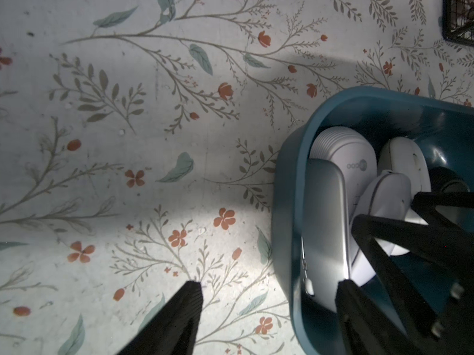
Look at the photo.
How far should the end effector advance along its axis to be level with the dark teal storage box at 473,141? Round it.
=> 5in.
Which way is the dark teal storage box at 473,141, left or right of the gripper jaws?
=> Right.
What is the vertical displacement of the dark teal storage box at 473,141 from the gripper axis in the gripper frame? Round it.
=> Up by 1in.
